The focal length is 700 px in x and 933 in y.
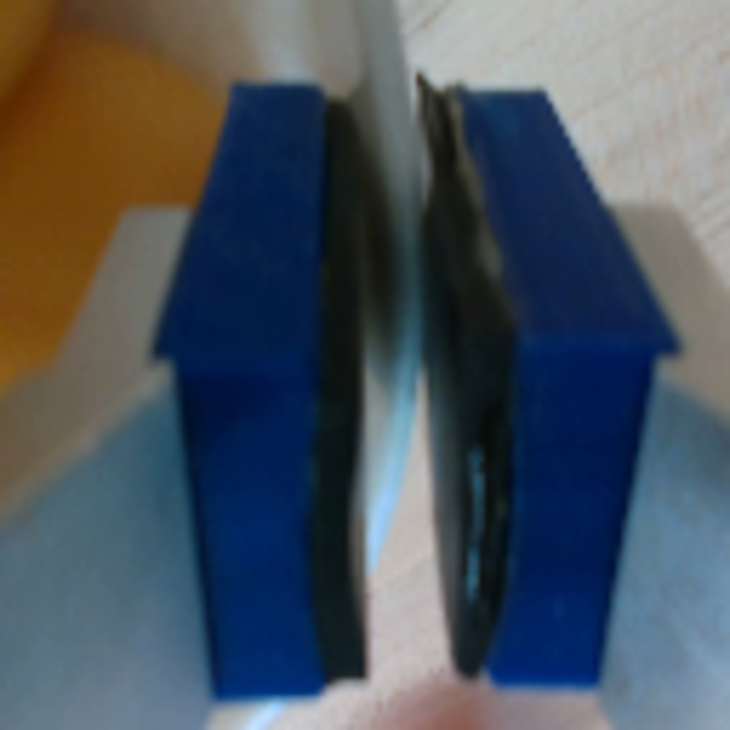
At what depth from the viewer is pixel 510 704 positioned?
6.74 inches

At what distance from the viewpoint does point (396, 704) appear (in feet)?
0.537

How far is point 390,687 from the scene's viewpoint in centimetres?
16.1

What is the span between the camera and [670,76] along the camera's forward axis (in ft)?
0.391

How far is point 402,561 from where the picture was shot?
0.141m

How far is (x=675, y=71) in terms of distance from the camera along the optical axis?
0.119m

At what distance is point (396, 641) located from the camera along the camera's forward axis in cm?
15.3

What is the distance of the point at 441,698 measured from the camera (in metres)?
0.165

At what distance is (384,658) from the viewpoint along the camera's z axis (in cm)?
15.5
